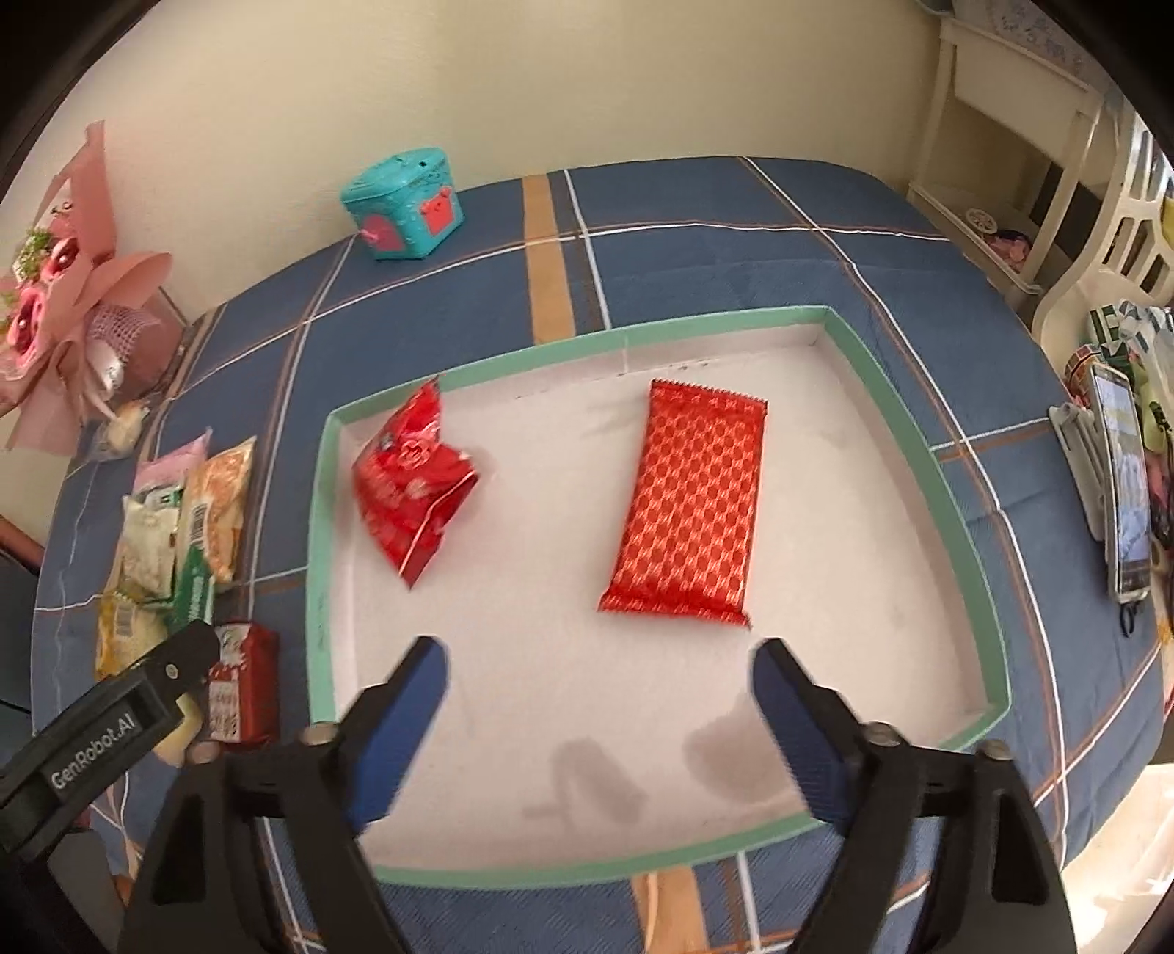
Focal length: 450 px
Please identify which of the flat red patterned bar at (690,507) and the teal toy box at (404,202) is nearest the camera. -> the flat red patterned bar
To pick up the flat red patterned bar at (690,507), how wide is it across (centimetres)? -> about 5.4 cm
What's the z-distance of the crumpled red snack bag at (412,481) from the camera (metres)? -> about 0.173 m
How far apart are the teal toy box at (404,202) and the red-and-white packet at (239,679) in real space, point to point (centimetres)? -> about 34.7 cm
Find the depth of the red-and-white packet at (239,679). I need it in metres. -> about 0.164 m
